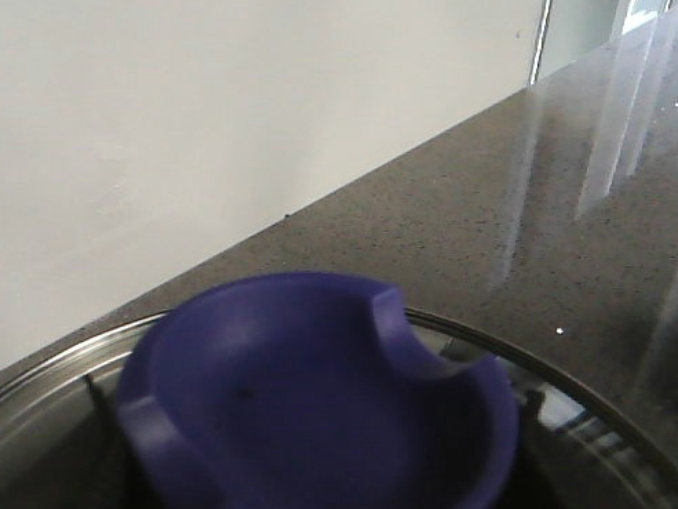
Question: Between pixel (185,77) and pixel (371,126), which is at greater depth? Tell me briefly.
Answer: Probably pixel (371,126).

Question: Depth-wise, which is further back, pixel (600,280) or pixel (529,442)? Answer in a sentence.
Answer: Pixel (600,280) is deeper.

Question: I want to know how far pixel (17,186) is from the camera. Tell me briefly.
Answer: Around 0.340m.

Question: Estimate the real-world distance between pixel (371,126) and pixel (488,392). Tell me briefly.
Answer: About 0.461m.

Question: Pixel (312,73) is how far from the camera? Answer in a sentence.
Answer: It's roughly 0.472m from the lens.

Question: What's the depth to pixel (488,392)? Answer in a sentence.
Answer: I'd say 0.111m.

